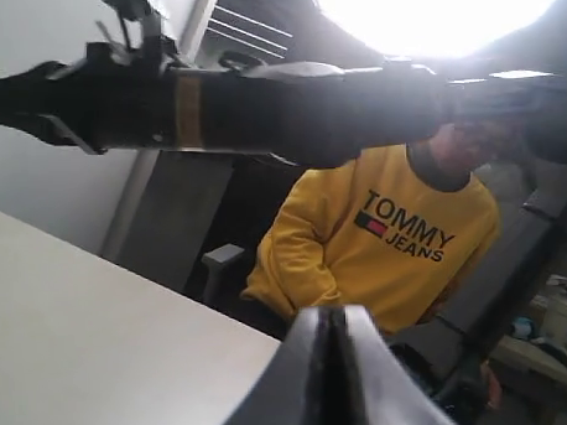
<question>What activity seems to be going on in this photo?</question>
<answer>Operating or testing a robot arm</answer>
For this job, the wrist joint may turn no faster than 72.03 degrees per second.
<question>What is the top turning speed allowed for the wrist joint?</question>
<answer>The wrist joint may turn at up to 72.03 degrees per second.</answer>
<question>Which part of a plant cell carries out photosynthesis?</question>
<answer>The chloroplast</answer>
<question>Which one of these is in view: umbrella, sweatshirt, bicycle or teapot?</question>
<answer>Sweatshirt</answer>
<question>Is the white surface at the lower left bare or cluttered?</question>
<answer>Bare</answer>
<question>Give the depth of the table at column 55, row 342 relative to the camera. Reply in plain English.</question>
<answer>The table at column 55, row 342 appears at a camera distance of 2.3 feet.</answer>
